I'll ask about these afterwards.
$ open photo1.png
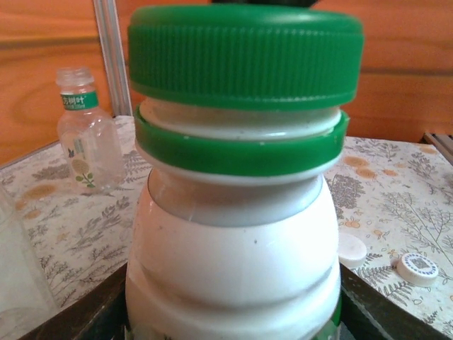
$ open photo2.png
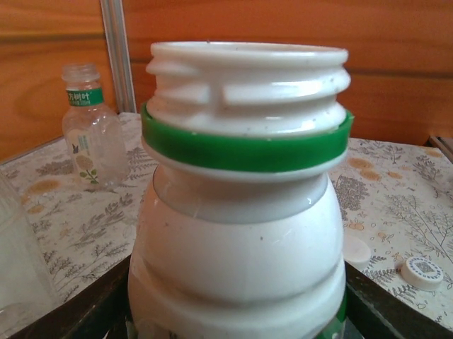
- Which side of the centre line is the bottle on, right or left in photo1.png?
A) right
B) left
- B
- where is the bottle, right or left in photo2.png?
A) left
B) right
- A
